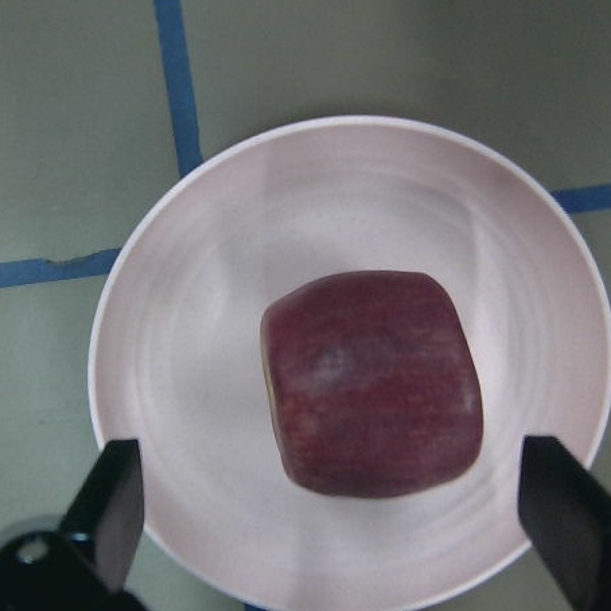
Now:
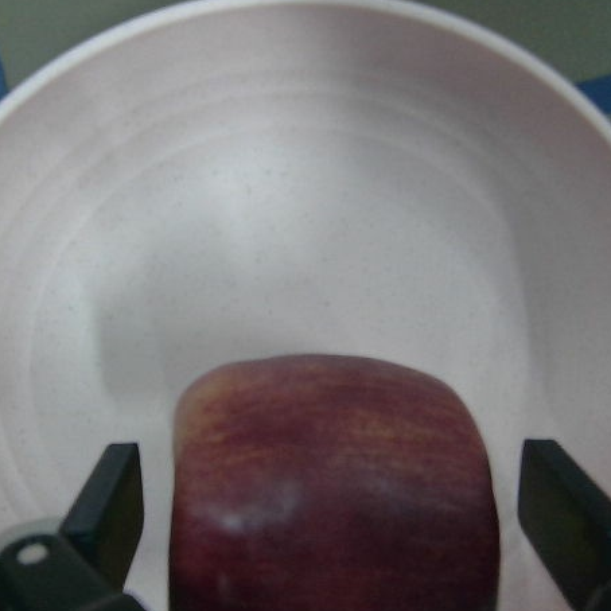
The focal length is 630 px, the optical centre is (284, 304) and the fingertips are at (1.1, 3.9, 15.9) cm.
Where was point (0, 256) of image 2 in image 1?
[176, 248]
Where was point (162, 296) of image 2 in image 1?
[269, 287]
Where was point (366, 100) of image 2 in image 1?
[421, 182]
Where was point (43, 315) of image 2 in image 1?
[191, 291]
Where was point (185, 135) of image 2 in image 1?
[305, 189]
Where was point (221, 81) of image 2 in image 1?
[336, 162]
